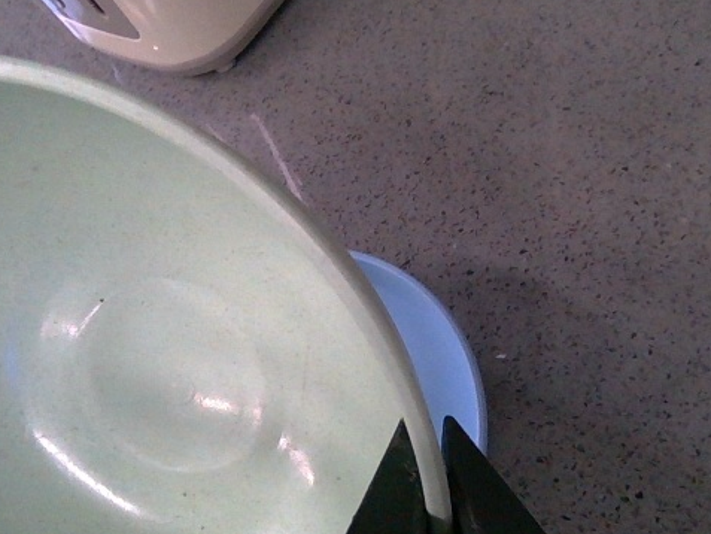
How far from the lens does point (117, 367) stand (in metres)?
0.140

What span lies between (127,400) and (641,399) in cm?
18.8

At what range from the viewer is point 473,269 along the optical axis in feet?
0.887

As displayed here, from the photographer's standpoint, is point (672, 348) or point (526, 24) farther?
point (526, 24)

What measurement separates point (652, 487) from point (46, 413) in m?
0.203

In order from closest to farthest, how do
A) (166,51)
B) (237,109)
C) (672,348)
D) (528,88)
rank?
(672,348) < (528,88) < (166,51) < (237,109)

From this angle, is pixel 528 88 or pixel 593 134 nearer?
pixel 593 134

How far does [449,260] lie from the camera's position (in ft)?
0.905

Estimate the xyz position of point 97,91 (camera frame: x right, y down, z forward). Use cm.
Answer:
(-3.3, -2.2, 7.8)

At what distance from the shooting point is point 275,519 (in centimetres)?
13.2

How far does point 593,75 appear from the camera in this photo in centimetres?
29.7

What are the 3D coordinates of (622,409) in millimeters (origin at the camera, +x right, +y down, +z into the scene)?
(105, 56, 227)

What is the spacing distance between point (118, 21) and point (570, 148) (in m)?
0.243

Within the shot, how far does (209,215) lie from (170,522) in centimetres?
7.7

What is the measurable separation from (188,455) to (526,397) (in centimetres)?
14.9

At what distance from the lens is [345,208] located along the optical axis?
0.307 metres

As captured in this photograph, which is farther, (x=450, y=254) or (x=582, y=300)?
(x=450, y=254)

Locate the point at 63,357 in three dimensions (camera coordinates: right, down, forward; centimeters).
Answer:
(-7.0, 2.2, 14.1)

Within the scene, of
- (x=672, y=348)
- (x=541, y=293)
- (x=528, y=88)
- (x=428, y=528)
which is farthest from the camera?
(x=528, y=88)

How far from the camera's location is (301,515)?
0.422 feet

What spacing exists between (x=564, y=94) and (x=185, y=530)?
260mm

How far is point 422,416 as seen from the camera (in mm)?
80

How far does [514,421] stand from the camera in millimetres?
237
